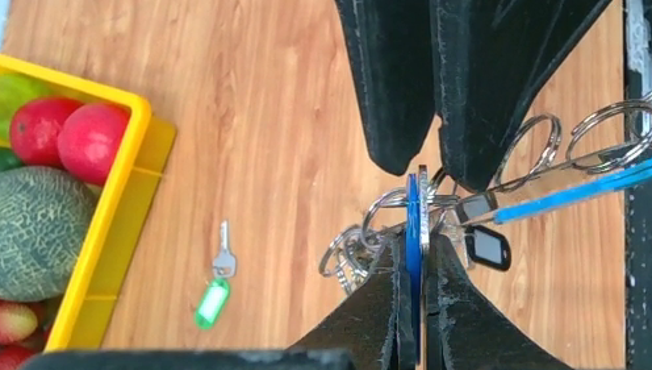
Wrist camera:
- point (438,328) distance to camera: 8.7 centimetres
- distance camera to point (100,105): 56.3 centimetres
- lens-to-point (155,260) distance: 57.9 centimetres
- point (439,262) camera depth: 12.1 centimetres
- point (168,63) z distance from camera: 61.7 centimetres
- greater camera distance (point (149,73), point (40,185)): point (149,73)
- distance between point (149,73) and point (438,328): 59.3 centimetres
